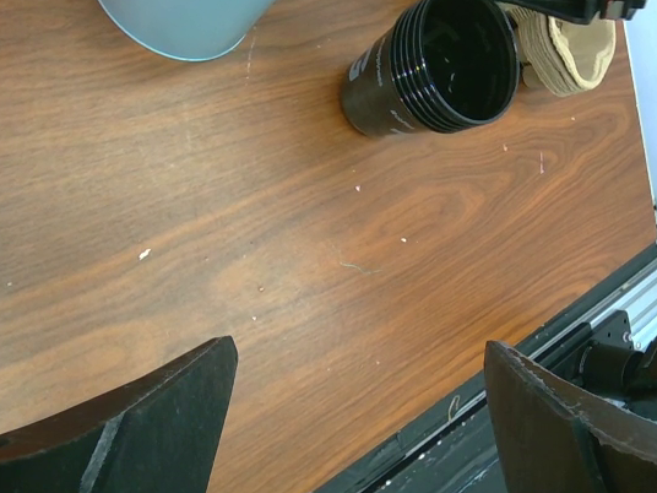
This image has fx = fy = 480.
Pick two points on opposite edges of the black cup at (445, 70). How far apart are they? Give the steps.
Physical size ~ 12.1 cm
Endpoints: (380, 135), (503, 13)
Apparent size = sqrt((503 - 380)**2 + (135 - 13)**2) = 173 px
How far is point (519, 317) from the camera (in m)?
0.532
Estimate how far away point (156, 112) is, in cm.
31.5
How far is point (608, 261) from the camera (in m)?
0.631
